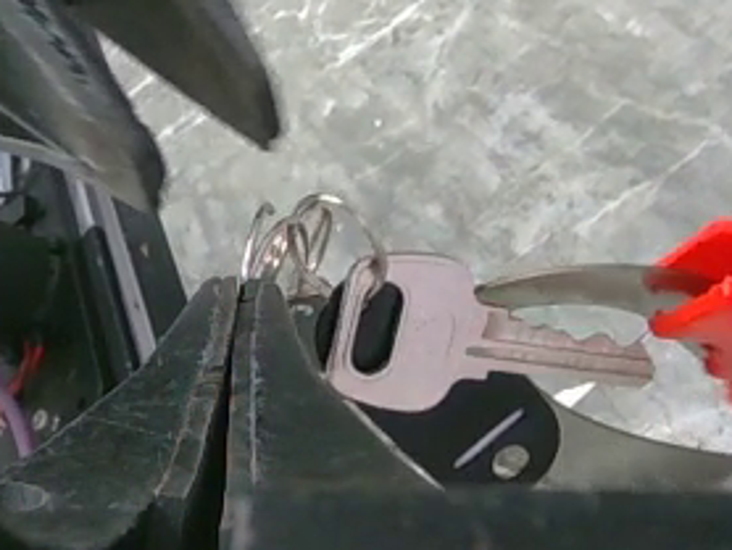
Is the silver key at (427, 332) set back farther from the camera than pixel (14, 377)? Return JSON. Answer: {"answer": false}
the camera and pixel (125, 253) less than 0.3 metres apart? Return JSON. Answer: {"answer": false}
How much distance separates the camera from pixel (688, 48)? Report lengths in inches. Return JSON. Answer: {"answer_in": 12.6}
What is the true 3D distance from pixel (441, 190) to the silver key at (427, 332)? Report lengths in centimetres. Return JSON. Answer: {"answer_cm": 21.8}
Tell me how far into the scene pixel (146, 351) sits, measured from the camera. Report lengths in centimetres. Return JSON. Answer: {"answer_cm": 46.5}
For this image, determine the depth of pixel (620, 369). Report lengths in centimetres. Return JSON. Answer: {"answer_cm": 16.4}
